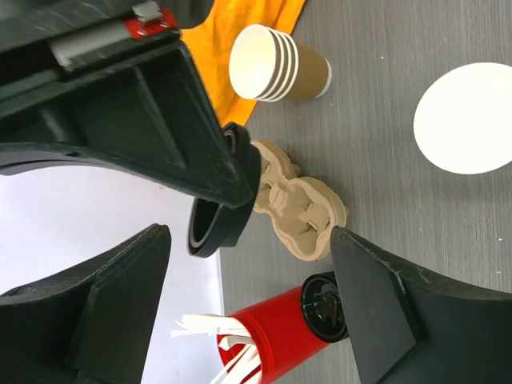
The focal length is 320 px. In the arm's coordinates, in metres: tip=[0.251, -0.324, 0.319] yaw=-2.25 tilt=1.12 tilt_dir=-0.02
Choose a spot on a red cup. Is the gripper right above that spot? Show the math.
Red cup: at (285, 342)
Going straight down, the gripper lands at: (466, 195)
Gap right in the image ~ -0.173 m
Gap up in the image ~ -0.205 m
Image right, in the arm's axes = (cos(yaw), sin(yaw)) = (cos(-2.25), sin(-2.25)) = (-0.628, -0.778)
Image up, in the arm's axes = (-sin(yaw), cos(yaw)) = (0.778, -0.628)
Move = gap right * image right + gap up * image up = -0.173 * (-0.628, -0.778) + (-0.205) * (0.778, -0.628) = (-0.051, 0.263) m
Target = tip + move = (0.251, -0.324) + (-0.051, 0.263) = (0.200, -0.061) m
Length of the move = sqrt((-0.051)**2 + 0.263**2) = 0.268 m
Lined up (within 0.02 m)? 0.268 >= 0.02, so no
